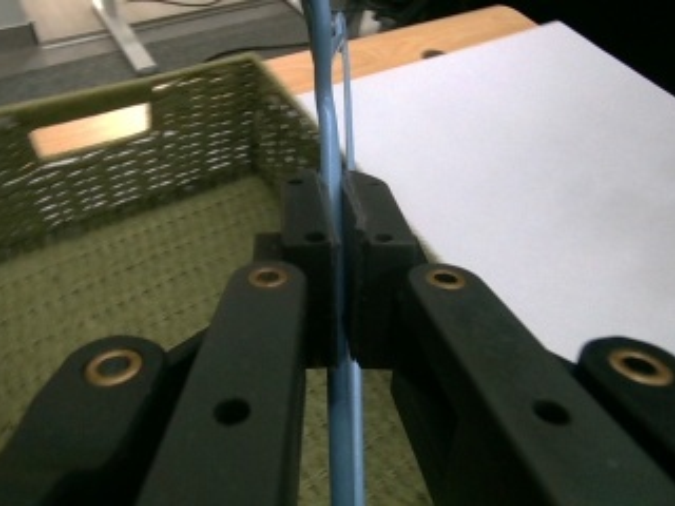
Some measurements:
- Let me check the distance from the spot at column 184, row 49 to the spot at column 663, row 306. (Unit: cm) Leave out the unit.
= 170.9
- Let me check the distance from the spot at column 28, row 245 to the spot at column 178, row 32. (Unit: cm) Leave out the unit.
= 167.5
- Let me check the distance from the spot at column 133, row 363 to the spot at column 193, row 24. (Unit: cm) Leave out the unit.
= 202.7
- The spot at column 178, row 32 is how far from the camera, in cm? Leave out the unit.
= 172.5
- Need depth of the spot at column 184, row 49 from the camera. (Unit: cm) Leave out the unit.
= 166.6
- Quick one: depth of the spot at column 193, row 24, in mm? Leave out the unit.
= 1779
